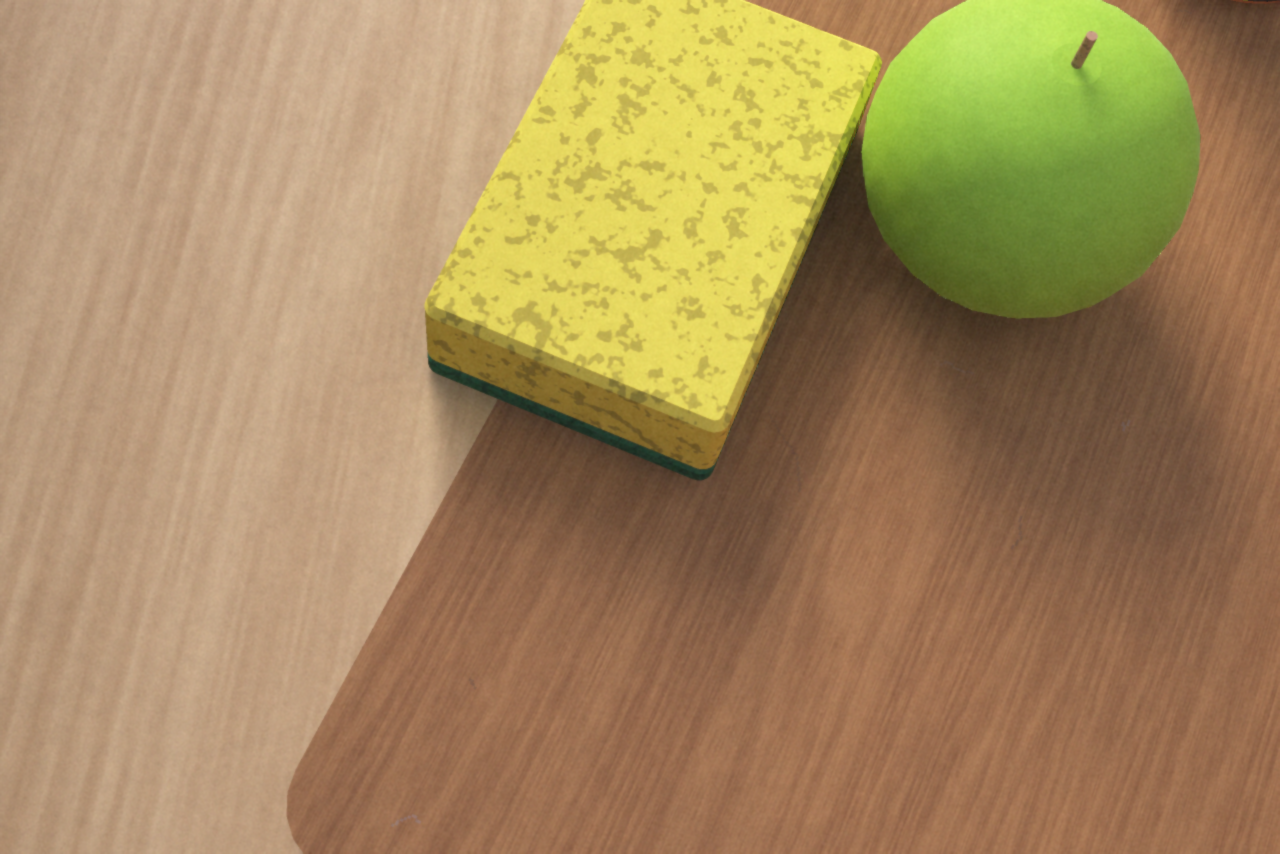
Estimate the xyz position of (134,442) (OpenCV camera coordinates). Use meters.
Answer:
(-0.117, 0.004, 0.388)

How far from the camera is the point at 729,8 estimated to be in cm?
41.4

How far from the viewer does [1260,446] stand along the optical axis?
41.3 cm

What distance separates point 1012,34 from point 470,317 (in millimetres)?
135

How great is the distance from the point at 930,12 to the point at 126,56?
213 mm

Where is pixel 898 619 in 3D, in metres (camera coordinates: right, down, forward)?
(0.060, 0.044, 0.387)

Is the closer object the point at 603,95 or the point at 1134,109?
the point at 1134,109

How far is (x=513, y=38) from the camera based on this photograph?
0.443 metres

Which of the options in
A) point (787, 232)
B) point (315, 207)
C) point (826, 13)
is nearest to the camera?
point (787, 232)

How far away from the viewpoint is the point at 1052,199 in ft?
1.193

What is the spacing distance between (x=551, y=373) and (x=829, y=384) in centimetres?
7.4

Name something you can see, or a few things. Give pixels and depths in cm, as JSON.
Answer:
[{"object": "sponge", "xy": [650, 222], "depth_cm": 38.7}]

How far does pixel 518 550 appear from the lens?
38.5 cm

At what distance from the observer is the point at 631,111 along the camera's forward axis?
39.9cm

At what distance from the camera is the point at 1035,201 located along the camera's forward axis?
1.195ft

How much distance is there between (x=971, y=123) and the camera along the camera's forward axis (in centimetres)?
36.6

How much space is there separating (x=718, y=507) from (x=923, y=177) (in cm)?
8.9

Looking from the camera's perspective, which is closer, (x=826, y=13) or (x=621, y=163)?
(x=621, y=163)
